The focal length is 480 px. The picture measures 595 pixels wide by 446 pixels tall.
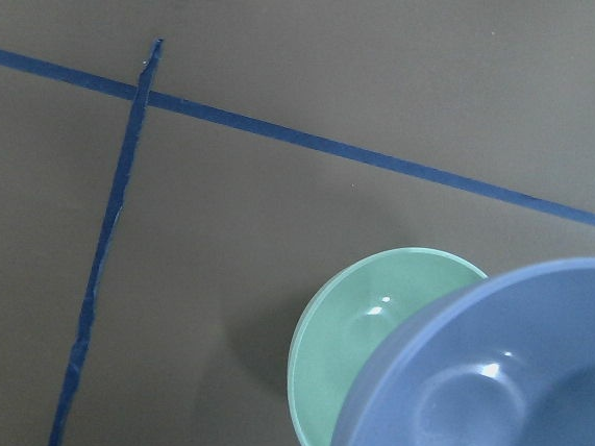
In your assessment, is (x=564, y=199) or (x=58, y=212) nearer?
(x=58, y=212)

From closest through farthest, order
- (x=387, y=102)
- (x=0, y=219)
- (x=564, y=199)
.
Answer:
(x=0, y=219)
(x=387, y=102)
(x=564, y=199)

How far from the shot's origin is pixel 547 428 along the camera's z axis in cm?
20.2

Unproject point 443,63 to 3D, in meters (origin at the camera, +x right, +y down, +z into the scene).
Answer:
(0.107, -0.118, 0.361)

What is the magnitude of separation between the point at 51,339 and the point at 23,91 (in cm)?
15.6

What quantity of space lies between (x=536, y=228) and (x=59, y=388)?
35.7 centimetres

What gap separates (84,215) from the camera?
305 mm

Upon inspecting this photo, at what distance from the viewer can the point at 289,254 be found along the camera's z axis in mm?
333

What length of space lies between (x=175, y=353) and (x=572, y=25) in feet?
1.279

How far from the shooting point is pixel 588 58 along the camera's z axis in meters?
0.390

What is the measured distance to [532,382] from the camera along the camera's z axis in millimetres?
204

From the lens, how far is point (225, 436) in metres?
0.323

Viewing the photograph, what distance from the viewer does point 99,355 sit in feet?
1.002

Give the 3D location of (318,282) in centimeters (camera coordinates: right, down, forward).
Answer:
(1.5, 4.2, 33.8)

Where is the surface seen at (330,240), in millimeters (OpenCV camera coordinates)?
(23, 12, 340)

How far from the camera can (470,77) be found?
366mm

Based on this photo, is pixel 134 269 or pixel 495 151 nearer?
pixel 134 269

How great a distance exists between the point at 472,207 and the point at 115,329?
0.875 feet

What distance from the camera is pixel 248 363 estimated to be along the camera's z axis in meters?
0.327

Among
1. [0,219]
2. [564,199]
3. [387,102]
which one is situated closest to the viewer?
[0,219]

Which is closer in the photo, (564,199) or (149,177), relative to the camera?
(149,177)

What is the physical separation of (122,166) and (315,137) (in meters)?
0.129
